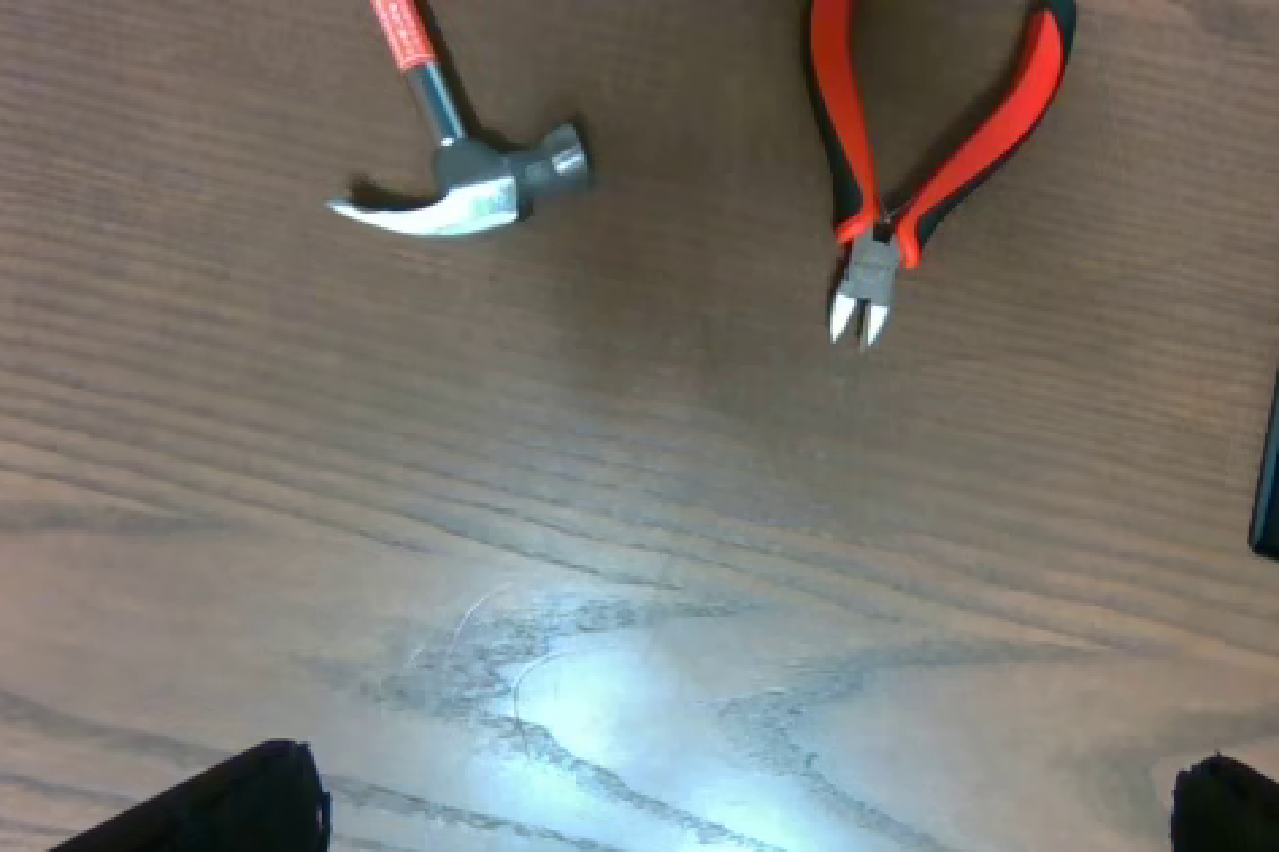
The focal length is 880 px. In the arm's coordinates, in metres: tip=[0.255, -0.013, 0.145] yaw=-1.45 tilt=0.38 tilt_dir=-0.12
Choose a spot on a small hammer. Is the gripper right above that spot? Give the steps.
Small hammer: pixel (493, 179)
Going straight down, the gripper lands at: (700, 557)
Gap right in the picture ≈ -0.054 m
Gap up in the picture ≈ 0.099 m
Picture right, in the arm's axes = (cos(yaw), sin(yaw)) = (cos(-1.45), sin(-1.45)) = (0.121, -0.993)
Picture up, in the arm's axes = (-sin(yaw), cos(yaw)) = (0.993, 0.121)
Move = gap right × picture right + gap up × picture up = -0.054 × (0.121, -0.993) + 0.099 × (0.993, 0.121) = (0.092, 0.066) m
Goal = tip + move = (0.255, -0.013) + (0.092, 0.066) = (0.347, 0.053) m
Distance to move = √(0.092² + 0.066²) = 0.113 m
Lined up (within 0.02 m)? 0.113 ≥ 0.02, so no
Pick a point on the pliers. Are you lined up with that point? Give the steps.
Pliers: pixel (885, 231)
Going straight down, the gripper lands at: (700, 557)
Gap right in the picture ≈ 0.048 m
Gap up in the picture ≈ 0.090 m
Picture right, in the arm's axes = (cos(yaw), sin(yaw)) = (cos(-1.45), sin(-1.45)) = (0.121, -0.993)
Picture up, in the arm's axes = (-sin(yaw), cos(yaw)) = (0.993, 0.121)
Move = gap right × picture right + gap up × picture up = 0.048 × (0.121, -0.993) + 0.090 × (0.993, 0.121) = (0.095, -0.037) m
Goal = tip + move = (0.255, -0.013) + (0.095, -0.037) = (0.350, -0.050) m
Distance to move = √(0.095² + (-0.037)²) = 0.102 m
Lined up (within 0.02 m)? 0.102 ≥ 0.02, so no
